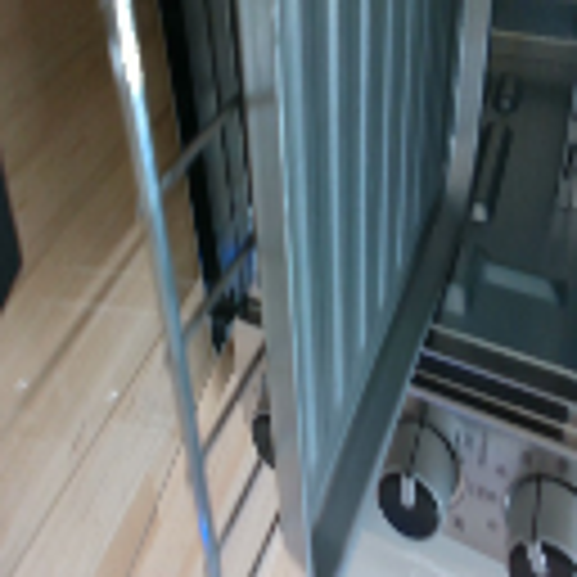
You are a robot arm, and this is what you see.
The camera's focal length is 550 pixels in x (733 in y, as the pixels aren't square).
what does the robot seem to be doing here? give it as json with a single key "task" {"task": "possibly opening or closing the door of a small oven, or moving something in or out of it"}
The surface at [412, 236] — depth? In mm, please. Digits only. 233
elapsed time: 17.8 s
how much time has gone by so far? 17.8 seconds
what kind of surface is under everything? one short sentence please it's a light wooden surface made of planks or strips.
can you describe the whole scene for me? it's a blurry, tilted close-up of what looks like a small oven with its door open, with round control knobs on a pale panel. a ribbed, greyish panel fills the middle, and metal bars run down beside it. light wood planks cover the left side.
